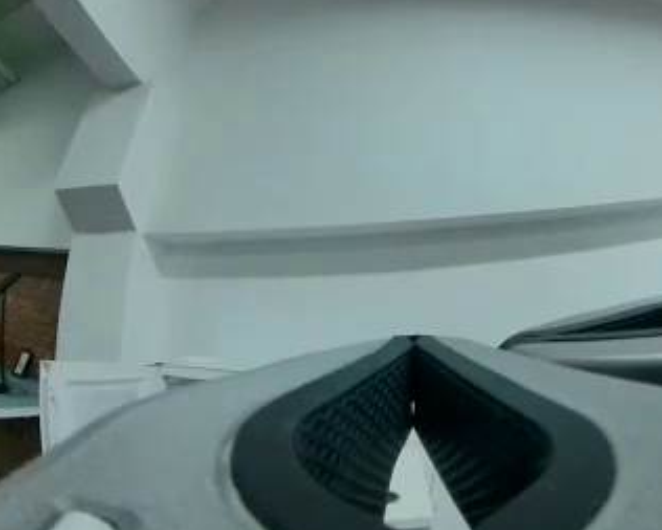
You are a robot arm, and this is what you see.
the camera and the spot at [468, 24] more than 2 m apart? Answer yes or no. No
Would you say the spot at [145, 336] lies more than 1.9 m from where the camera is? Answer yes or no. No
Give the depth of the spot at [357, 285] relative to the camera. [meters] Round it. 1.2 m
How far apart are the spot at [145, 336] and the spot at [357, 285] in real space, point to point (meters)? Round it. 0.9 m
Work out how far the spot at [313, 1] is from the camera's viewpoint. [meters] Round it. 1.5 m
How long would a straight line from the spot at [468, 24] to the spot at [151, 177] be (meters)? Round it. 1.7 m
